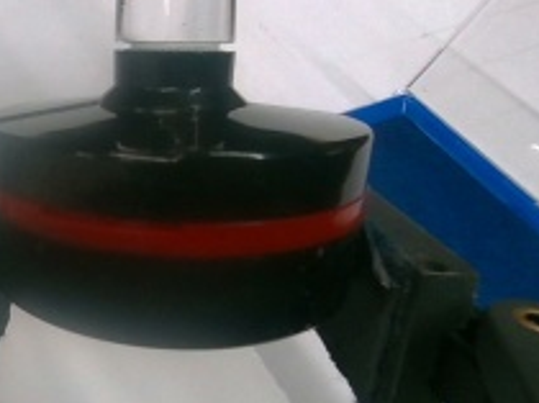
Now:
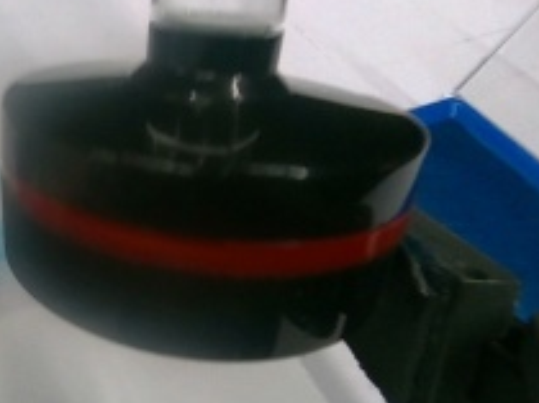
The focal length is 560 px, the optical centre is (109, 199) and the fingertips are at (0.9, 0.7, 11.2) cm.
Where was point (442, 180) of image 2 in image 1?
[393, 173]
